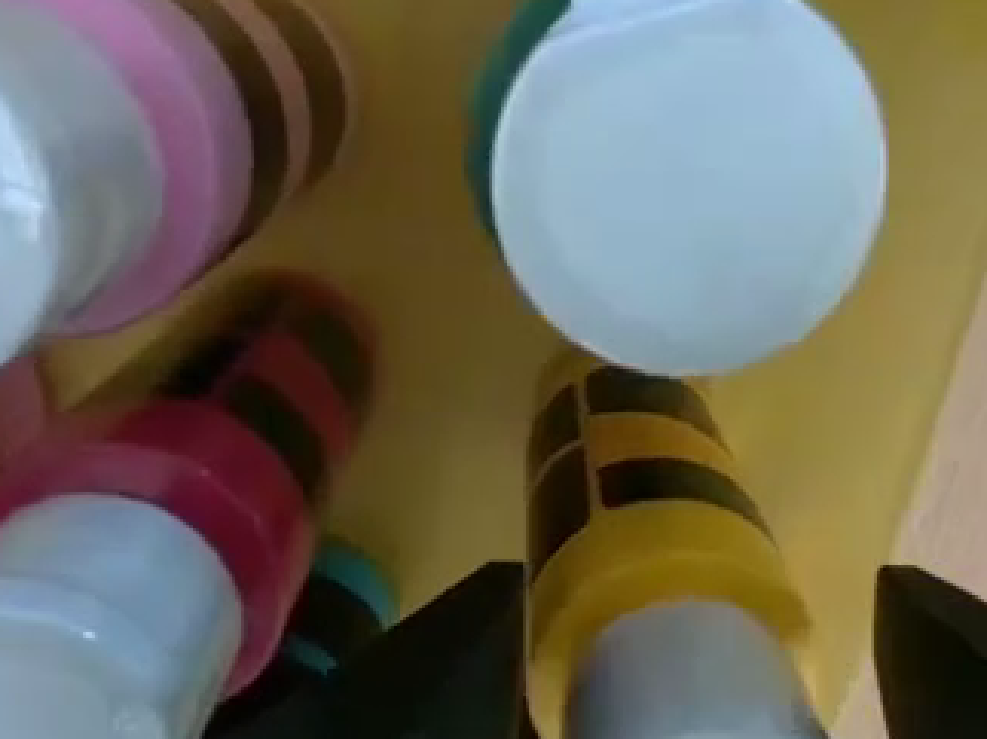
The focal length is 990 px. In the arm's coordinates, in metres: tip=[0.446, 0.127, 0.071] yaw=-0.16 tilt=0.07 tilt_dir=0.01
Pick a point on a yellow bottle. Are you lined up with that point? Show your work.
Yellow bottle: at (673, 676)
Spot straight below the gripper: (696, 606)
Error right in the picture ≈ -0.006 m
Error up in the picture ≈ 0.003 m
Picture right, in the arm's axes = (cos(yaw), sin(yaw)) = (cos(-0.16), sin(-0.16)) = (0.987, -0.159)
Picture up, in the arm's axes = (-sin(yaw), cos(yaw)) = (0.159, 0.987)
Move = error right · picture right + error up · picture up = -0.006 · (0.987, -0.159) + 0.003 · (0.159, 0.987) = (-0.005, 0.004) m
New position = tip + move = (0.446, 0.127) + (-0.005, 0.004) = (0.441, 0.131) m
Length of the move = √((-0.005)² + 0.004²) = 0.006 m
Lined up (within 0.02 m)? 0.006 < 0.02, so yes
